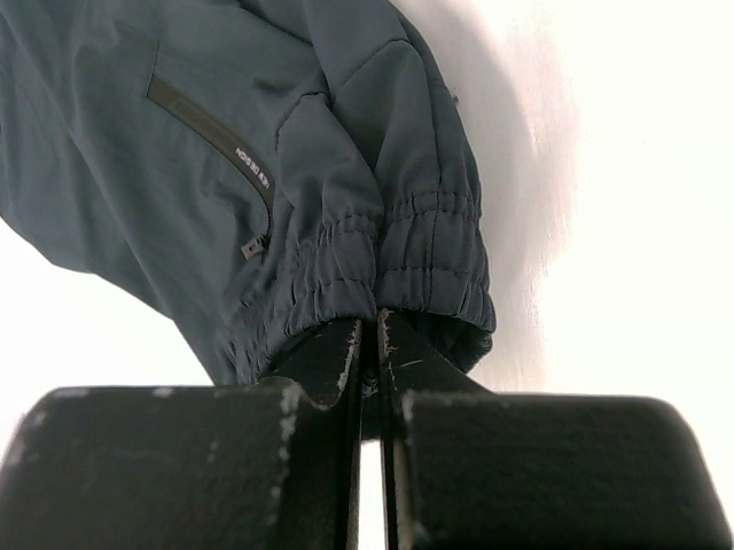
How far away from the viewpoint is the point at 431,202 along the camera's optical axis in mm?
167

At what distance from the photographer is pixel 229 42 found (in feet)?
0.808

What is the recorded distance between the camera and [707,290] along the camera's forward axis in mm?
181

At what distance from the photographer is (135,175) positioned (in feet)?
0.932

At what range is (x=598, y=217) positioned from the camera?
0.192 meters

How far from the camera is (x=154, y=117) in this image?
0.280 meters

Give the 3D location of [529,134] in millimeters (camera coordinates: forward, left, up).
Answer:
(197, -66, 56)

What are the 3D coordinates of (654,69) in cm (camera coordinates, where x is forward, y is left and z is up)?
(17.1, -10.4, 7.3)

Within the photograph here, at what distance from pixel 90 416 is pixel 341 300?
10.4 centimetres

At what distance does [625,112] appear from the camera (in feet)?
0.584

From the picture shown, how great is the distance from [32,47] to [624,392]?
1.256 feet

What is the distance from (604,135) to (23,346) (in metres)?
0.578

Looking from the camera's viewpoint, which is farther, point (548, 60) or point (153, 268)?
point (153, 268)

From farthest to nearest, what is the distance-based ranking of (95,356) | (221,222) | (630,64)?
(95,356), (221,222), (630,64)

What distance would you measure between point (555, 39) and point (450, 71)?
0.148 feet

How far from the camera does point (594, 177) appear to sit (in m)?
0.189

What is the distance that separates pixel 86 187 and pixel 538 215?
0.287 meters

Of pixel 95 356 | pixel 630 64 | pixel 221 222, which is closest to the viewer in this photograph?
pixel 630 64

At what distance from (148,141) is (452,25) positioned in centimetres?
19.6

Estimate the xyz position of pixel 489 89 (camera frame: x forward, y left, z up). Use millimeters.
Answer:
(200, -49, 77)

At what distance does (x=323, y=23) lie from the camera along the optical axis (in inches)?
8.16

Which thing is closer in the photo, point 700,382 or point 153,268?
point 700,382

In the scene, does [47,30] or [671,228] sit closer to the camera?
[671,228]
